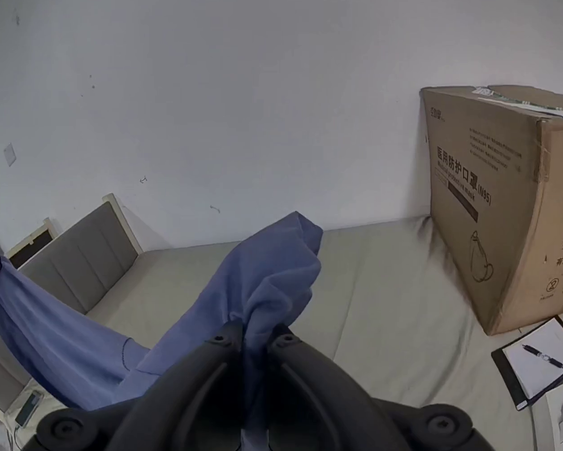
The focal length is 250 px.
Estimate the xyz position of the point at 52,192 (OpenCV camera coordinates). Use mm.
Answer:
(-1564, -221, 1261)

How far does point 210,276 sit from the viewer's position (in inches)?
37.82

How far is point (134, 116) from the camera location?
941 millimetres

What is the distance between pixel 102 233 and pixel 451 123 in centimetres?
150.1

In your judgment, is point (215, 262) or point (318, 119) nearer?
point (318, 119)

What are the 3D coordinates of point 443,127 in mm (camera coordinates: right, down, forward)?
(505, -291, 654)

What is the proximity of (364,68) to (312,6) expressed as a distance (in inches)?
10.91

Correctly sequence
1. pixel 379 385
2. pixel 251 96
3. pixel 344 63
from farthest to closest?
pixel 251 96
pixel 344 63
pixel 379 385

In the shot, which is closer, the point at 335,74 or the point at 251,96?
the point at 335,74

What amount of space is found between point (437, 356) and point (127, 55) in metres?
1.474

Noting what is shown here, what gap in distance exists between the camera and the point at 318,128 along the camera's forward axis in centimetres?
88.0

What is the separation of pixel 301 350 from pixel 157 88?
3.660 feet

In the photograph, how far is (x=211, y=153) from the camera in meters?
0.988

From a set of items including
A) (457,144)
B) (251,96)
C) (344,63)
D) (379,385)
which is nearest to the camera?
(379,385)

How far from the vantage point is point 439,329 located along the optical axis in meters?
0.526

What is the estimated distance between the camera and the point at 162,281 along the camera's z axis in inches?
39.53

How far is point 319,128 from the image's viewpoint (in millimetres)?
878

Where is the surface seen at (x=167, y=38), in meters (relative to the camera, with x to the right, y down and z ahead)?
(-0.424, -0.735, 0.751)

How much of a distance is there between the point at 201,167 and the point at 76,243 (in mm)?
695

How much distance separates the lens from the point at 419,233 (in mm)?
868

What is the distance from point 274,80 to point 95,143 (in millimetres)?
966

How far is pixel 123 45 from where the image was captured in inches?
30.18

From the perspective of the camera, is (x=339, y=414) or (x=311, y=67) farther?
(x=311, y=67)
